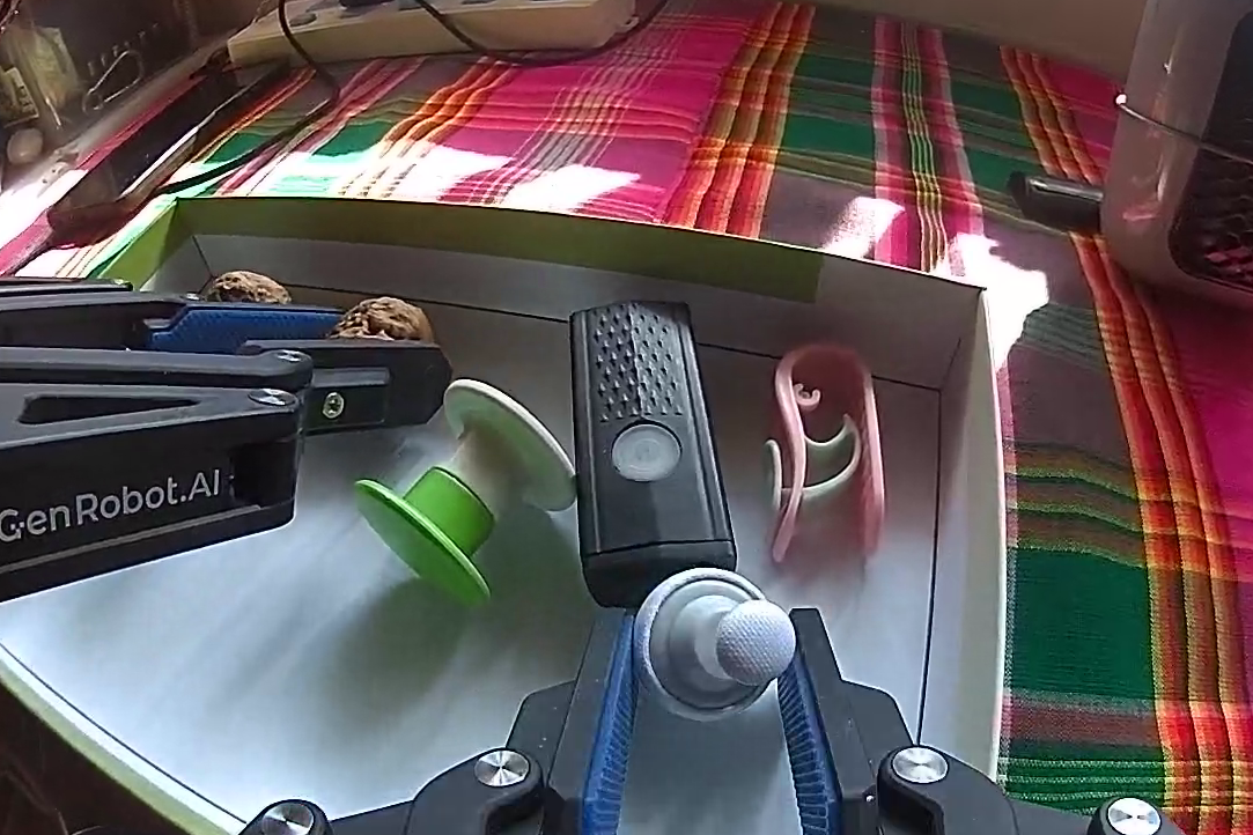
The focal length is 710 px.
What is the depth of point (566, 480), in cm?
13.1
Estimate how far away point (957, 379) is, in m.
0.155
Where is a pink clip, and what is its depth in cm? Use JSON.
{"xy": [823, 446], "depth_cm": 14.6}
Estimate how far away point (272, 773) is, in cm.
11.1
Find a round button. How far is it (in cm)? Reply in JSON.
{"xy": [643, 452], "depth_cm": 13.2}
